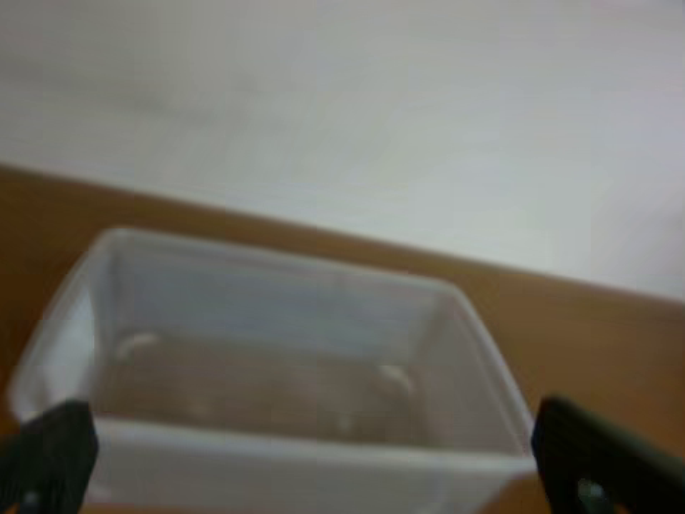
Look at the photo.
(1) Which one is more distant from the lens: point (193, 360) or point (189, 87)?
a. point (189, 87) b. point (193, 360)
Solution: a
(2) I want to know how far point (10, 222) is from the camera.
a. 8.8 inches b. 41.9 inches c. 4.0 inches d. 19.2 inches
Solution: d
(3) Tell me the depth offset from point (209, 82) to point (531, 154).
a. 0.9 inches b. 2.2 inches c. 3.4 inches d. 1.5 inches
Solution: c
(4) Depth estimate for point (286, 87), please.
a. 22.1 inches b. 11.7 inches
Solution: a
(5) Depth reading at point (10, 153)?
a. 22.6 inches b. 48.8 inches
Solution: a
